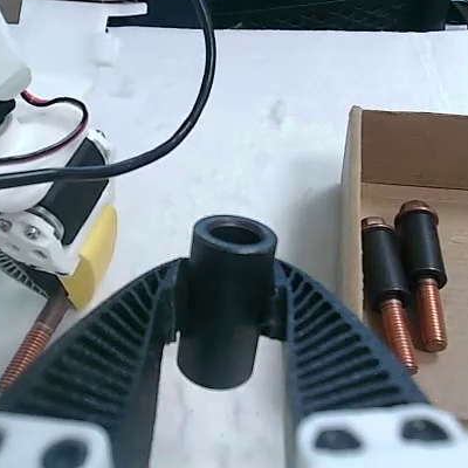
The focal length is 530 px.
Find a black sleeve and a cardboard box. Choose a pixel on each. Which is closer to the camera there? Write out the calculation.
Black sleeve: at (231, 316), depth ≈ 12.7 cm
Cardboard box: at (467, 146), depth ≈ 28.9 cm
Comparison: 12.7 < 28.9
Closer to the camera: black sleeve
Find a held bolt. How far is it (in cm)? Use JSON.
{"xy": [35, 338], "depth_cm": 22.6}
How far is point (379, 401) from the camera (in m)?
0.085
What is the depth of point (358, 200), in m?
0.237
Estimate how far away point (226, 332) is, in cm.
12.9
